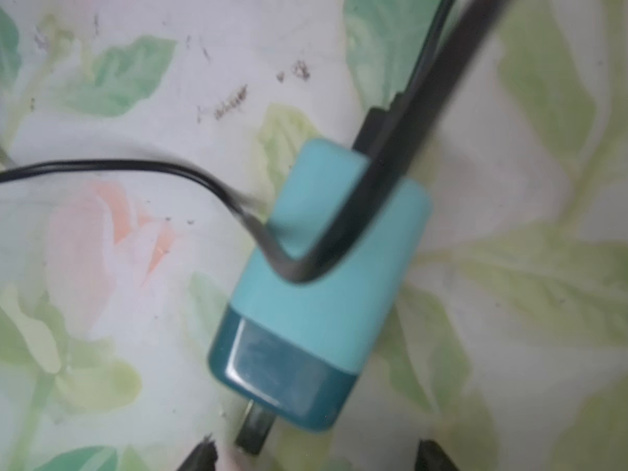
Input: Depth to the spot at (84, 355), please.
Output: 10.7 centimetres or so.
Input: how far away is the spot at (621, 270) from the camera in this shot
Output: Around 9.1 centimetres.
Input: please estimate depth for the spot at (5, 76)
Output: Roughly 11.1 centimetres from the viewpoint.
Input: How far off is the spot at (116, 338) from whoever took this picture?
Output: Looks like 10.6 centimetres.
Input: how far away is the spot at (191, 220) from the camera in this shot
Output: It's roughly 10.4 centimetres from the lens.
